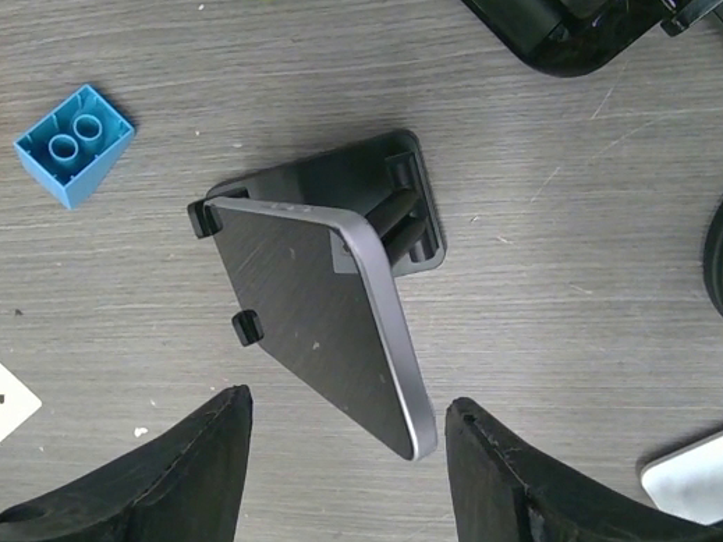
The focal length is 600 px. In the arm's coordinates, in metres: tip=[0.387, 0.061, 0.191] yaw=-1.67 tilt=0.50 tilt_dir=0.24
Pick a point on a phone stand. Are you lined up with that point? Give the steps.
Phone stand: at (378, 169)
Spot straight below the gripper: (356, 368)
Gap right in the picture: about -0.018 m, ignoring height (the point only appears right of the landing spot because of the viewpoint)
Gap up in the picture: about 0.029 m
Picture right, in the arm's axes = (cos(yaw), sin(yaw)) = (cos(-1.67), sin(-1.67)) = (-0.099, -0.995)
Picture up, in the arm's axes = (-sin(yaw), cos(yaw)) = (0.995, -0.099)
Move = gap right * picture right + gap up * picture up = -0.018 * (-0.099, -0.995) + 0.029 * (0.995, -0.099) = (0.031, 0.015) m
Target = tip + move = (0.387, 0.061) + (0.031, 0.015) = (0.418, 0.076) m
Length of the move = sqrt(0.031^2 + 0.015^2) = 0.034 m
Lined up (within 0.02 m)? 0.034 >= 0.02, so no
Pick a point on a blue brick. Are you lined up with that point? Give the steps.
Blue brick: at (75, 144)
Spot straight below the gripper: (356, 368)
Gap right in the picture: about -0.167 m
Gap up in the picture: about 0.040 m
Picture right, in the arm's axes = (cos(yaw), sin(yaw)) = (cos(-1.67), sin(-1.67)) = (-0.099, -0.995)
Picture up, in the arm's axes = (-sin(yaw), cos(yaw)) = (0.995, -0.099)
Move = gap right * picture right + gap up * picture up = -0.167 * (-0.099, -0.995) + 0.040 * (0.995, -0.099) = (0.056, 0.162) m
Target = tip + move = (0.387, 0.061) + (0.056, 0.162) = (0.443, 0.223) m
Length of the move = sqrt(0.056^2 + 0.162^2) = 0.171 m
Lined up (within 0.02 m)? 0.171 >= 0.02, so no
